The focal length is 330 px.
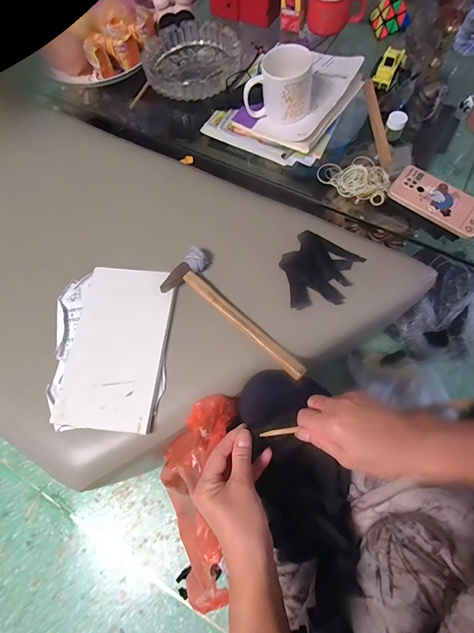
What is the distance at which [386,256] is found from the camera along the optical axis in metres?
0.605

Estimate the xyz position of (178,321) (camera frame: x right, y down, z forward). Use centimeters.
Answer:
(-10.2, 0.9, 56.8)

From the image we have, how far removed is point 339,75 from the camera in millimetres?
669

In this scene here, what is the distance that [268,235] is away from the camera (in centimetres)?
61.8

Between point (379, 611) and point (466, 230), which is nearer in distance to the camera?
point (379, 611)

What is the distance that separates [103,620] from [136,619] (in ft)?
0.231

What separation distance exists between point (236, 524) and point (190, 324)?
0.327 meters

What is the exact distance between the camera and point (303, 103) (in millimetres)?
608

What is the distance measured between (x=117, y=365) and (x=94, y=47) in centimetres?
67.3

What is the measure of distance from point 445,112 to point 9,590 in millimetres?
1769

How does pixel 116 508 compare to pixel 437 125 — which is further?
pixel 437 125

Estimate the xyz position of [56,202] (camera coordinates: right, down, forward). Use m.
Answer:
(-0.469, -0.296, 0.845)

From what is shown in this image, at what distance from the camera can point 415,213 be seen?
1.824 ft

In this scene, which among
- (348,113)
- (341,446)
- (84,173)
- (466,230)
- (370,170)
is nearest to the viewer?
(341,446)

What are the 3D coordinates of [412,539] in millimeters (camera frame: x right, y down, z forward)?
(190, 241, 352)

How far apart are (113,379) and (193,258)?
0.248 m

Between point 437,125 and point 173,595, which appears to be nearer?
point 173,595

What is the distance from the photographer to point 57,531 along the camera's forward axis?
2.517 feet

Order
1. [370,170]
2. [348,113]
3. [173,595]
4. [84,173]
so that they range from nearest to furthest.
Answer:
1. [370,170]
2. [173,595]
3. [84,173]
4. [348,113]

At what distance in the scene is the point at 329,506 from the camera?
1.267 feet

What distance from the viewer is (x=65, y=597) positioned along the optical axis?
721 mm

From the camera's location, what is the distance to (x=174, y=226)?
66.7cm

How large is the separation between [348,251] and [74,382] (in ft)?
1.772
